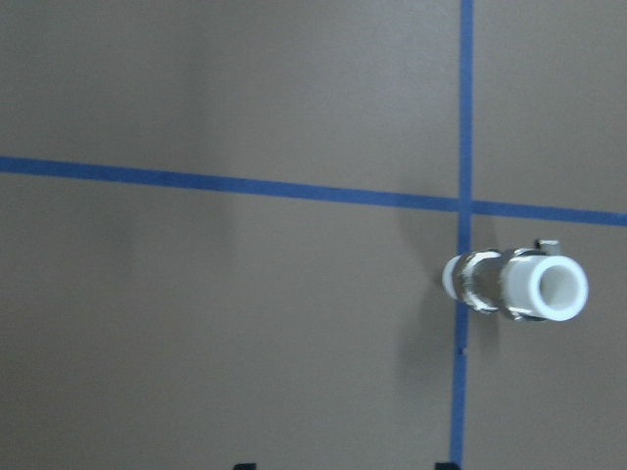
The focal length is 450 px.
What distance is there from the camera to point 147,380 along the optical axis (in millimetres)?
286

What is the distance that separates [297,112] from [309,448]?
0.224 meters

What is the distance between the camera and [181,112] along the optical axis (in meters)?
0.294

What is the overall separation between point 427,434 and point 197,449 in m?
0.153

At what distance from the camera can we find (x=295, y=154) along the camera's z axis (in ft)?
0.996

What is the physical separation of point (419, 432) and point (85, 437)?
0.707 ft

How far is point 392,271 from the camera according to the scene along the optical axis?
0.311m

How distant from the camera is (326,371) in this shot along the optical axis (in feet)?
0.991

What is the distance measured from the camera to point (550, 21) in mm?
334

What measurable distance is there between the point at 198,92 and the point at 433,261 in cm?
19.4

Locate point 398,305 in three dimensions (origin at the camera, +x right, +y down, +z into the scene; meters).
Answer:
(0.058, 0.046, 0.311)

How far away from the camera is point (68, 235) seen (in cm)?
28.2

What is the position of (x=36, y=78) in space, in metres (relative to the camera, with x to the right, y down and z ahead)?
(-0.172, -0.099, 0.282)

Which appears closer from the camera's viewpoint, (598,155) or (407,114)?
(407,114)

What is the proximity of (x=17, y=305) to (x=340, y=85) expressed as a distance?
0.814 ft

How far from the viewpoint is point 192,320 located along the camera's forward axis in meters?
0.291

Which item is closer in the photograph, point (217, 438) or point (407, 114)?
point (217, 438)

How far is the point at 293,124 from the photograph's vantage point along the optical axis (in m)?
0.304

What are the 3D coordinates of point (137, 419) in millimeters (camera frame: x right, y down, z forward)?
(-110, 114, 284)

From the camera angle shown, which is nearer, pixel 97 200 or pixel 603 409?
pixel 97 200

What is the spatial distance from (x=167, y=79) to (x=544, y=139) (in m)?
0.267
